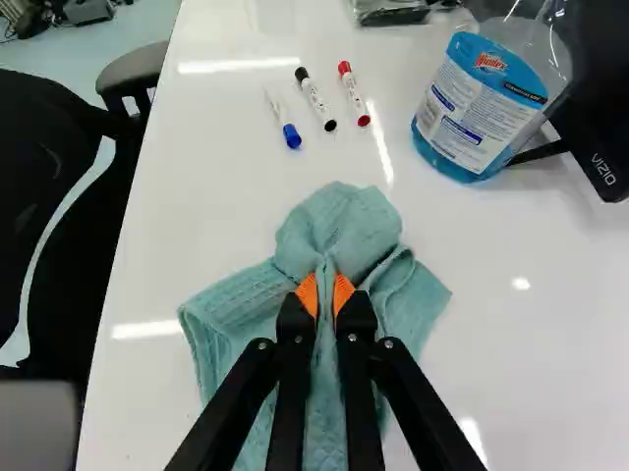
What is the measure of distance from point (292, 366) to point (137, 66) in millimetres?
628

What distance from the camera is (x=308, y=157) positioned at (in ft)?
0.915

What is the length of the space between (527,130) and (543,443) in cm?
24.5

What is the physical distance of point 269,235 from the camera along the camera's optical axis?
0.236 metres

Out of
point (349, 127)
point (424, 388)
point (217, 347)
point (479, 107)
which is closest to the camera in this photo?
point (424, 388)

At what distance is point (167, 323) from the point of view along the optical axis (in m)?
0.201

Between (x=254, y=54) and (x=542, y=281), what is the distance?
0.485 meters

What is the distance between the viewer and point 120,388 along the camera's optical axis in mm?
181

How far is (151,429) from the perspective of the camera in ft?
0.556

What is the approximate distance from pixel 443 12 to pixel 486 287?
1.746 feet

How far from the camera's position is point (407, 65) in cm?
35.7

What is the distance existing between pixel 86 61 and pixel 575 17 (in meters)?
2.799

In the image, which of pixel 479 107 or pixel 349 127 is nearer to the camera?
pixel 479 107

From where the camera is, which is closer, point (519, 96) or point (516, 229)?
point (519, 96)

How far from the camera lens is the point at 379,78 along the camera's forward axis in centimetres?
34.3

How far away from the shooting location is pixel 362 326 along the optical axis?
0.416 ft

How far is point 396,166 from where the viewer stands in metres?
0.273

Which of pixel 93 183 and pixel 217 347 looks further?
pixel 93 183

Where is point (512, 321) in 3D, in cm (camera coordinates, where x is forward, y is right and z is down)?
(20.1, 16.3, 6.6)

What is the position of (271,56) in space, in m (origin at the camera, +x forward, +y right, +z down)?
(0.366, -0.083, -0.298)

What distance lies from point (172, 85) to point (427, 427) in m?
0.469

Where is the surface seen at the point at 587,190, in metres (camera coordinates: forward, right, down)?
(0.259, 0.300, -0.062)

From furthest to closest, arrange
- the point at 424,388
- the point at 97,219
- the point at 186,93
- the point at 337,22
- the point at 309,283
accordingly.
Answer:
the point at 97,219, the point at 337,22, the point at 186,93, the point at 309,283, the point at 424,388
